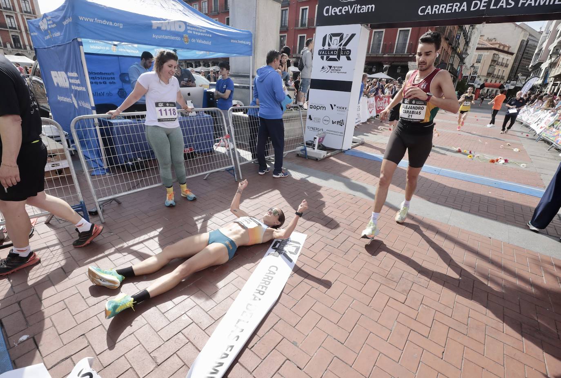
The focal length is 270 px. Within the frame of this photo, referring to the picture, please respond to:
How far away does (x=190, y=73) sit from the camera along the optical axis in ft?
27.0

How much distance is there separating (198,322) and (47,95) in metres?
8.02

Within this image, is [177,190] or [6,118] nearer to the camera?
[6,118]

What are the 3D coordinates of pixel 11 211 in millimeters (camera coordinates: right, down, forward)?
(-2522, 207, 2500)

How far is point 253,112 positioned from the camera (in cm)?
607

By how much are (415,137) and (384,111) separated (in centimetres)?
74

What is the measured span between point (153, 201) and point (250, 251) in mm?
2092

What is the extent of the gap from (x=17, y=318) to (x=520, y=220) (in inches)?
258

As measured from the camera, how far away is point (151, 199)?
4375mm

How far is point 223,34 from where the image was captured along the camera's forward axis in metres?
6.56

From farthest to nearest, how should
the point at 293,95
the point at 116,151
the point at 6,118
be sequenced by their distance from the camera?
the point at 293,95 → the point at 116,151 → the point at 6,118

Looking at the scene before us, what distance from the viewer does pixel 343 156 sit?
7227mm

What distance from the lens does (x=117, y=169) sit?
5.48 metres

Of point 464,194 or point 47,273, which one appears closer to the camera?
point 47,273

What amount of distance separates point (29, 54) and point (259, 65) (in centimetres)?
6467

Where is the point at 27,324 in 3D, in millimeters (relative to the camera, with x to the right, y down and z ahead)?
(-2061, 1100, 2168)

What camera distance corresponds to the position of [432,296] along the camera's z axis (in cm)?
271

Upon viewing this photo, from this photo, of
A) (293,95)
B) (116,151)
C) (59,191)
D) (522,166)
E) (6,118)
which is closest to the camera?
(6,118)

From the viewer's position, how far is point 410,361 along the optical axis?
6.75ft

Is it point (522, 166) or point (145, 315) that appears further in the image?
point (522, 166)

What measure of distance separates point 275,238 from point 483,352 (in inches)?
84.9

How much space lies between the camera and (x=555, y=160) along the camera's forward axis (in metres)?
8.84

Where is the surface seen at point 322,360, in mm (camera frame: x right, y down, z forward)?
(316, 1295, 2012)
